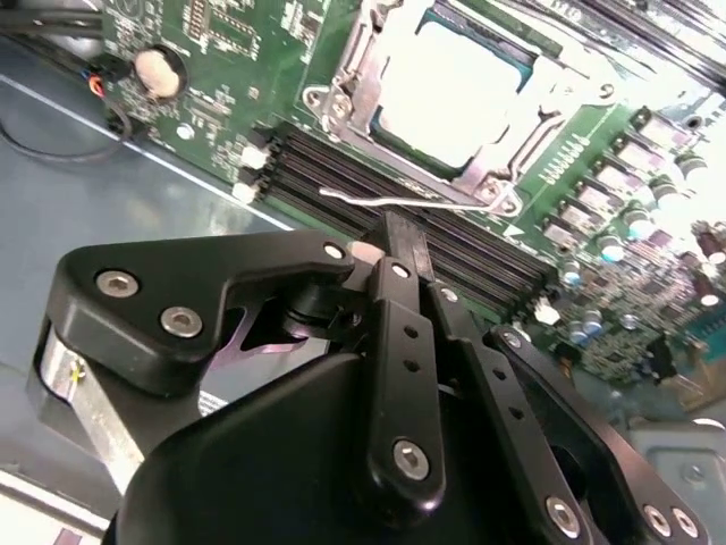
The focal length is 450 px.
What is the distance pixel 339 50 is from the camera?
0.173 m

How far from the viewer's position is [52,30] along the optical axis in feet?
0.687

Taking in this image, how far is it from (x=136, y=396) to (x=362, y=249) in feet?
0.249

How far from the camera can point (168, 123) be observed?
21.6 centimetres

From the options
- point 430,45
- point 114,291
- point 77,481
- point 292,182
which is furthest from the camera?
point 292,182

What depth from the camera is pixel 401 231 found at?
0.149 m

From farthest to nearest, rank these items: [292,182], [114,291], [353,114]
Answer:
[292,182]
[353,114]
[114,291]

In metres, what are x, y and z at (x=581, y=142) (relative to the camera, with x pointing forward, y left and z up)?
(0.170, -0.084, 0.048)

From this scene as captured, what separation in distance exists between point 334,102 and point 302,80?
18mm

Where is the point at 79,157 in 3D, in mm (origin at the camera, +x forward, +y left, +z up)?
(198, 125, 50)

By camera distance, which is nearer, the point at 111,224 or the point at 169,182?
the point at 111,224

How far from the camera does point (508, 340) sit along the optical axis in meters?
0.120

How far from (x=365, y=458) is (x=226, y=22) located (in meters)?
0.179

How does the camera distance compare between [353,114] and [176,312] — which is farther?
[353,114]

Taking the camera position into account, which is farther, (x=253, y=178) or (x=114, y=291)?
(x=253, y=178)

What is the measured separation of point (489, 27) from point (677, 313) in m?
0.155

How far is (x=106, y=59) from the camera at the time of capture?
196 mm

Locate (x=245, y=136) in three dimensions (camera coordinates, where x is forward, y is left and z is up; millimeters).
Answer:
(209, 54, 62)

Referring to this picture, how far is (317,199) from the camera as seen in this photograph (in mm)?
217

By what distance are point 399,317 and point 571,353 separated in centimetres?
17.8

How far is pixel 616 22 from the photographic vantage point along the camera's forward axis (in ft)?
0.467

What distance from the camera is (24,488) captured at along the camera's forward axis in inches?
4.51

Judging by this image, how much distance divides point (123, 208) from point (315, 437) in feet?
0.555
